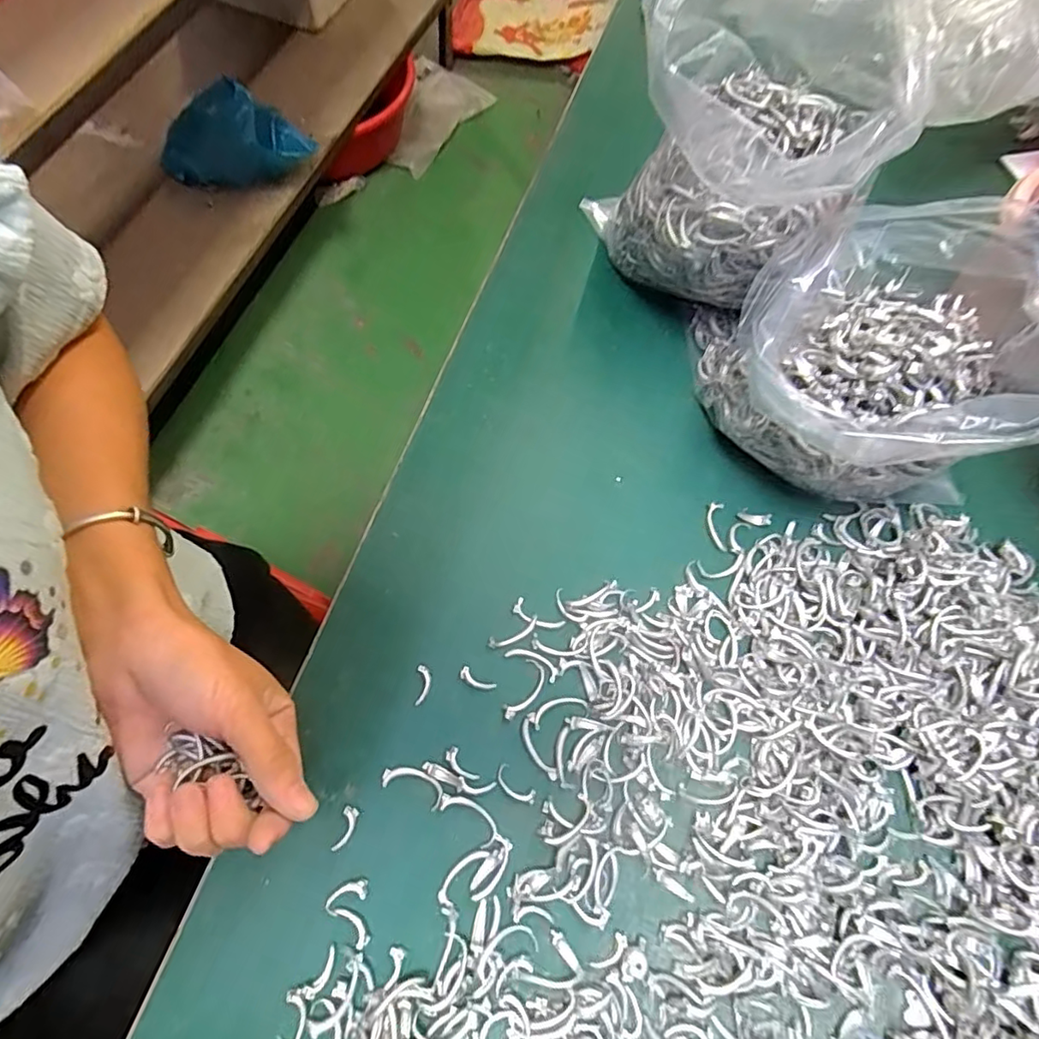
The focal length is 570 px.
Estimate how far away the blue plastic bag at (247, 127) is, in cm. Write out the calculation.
Endpoints: (184, 105), (283, 179)
Real size ≈ 21.9 cm
Apparent size = √((283 − 184)² + (179 − 105)²) = 124 px
Depth = focal length × real size ÷ apparent size = 570 × 21.9 ÷ 124 = 100.7 cm
